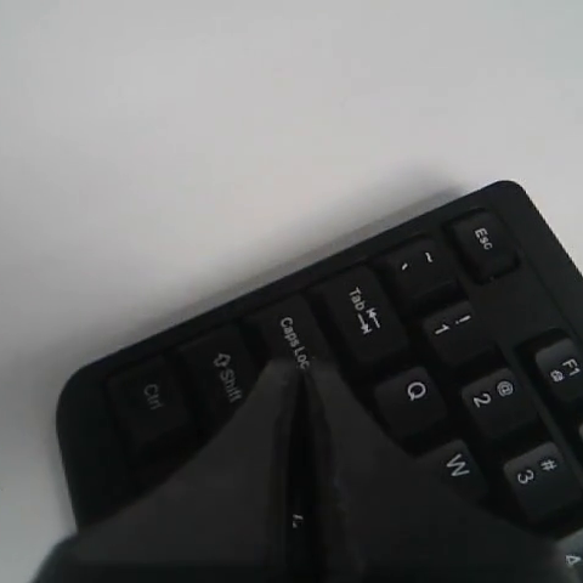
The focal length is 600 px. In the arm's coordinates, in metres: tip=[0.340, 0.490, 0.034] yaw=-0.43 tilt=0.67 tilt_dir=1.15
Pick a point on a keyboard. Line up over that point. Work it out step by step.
Keyboard: pixel (458, 321)
Going straight down, the gripper lands at: (294, 442)
Gap right in the picture ≈ 0.040 m
Gap up in the picture ≈ 0.030 m
Picture right, in the arm's axes = (cos(yaw), sin(yaw)) = (cos(-0.43), sin(-0.43)) = (0.909, -0.417)
Picture up, in the arm's axes = (-sin(yaw), cos(yaw)) = (0.417, 0.909)
Move = gap right × picture right + gap up × picture up = 0.040 × (0.909, -0.417) + 0.030 × (0.417, 0.909) = (0.049, 0.011) m
Target = tip + move = (0.340, 0.490) + (0.049, 0.011) = (0.389, 0.501) m
Length of the move = √(0.049² + 0.011²) = 0.050 m
Lined up before the move (within 0.02 m)? 0.050 ≥ 0.02, so no
